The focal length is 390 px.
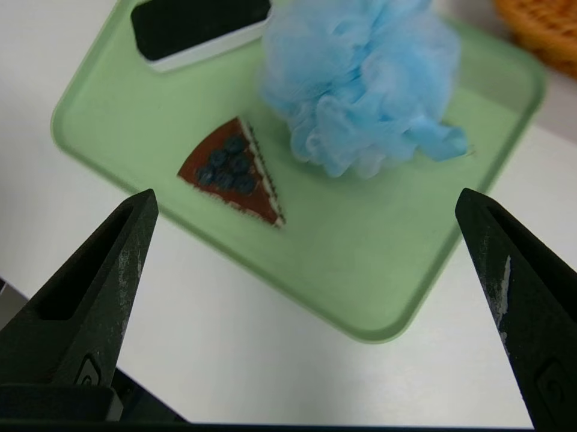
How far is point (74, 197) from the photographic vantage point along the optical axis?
372mm

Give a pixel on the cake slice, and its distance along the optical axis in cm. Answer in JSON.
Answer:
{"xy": [233, 171], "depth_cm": 30.3}

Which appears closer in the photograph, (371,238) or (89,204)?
(371,238)

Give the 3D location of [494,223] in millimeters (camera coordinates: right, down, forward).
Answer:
(52, 2, 101)

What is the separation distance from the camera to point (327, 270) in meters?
0.33

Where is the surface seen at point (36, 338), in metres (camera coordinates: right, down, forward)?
(-0.044, 0.021, 0.065)

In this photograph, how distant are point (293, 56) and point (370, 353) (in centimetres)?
23.6

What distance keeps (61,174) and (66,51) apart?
0.13 metres

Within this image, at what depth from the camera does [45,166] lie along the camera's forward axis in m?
0.38

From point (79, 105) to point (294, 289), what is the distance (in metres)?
0.28

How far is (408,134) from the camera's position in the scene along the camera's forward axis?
27.7 cm

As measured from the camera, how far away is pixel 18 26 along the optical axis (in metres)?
0.40

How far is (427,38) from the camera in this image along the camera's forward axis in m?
0.24

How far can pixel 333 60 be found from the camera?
0.24m

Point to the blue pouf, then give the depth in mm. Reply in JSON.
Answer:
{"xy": [362, 89], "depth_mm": 247}

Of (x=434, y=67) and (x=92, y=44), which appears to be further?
(x=92, y=44)

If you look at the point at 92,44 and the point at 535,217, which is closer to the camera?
the point at 535,217

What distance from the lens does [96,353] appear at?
7.6cm

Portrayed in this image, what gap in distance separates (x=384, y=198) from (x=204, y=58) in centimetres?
21.2
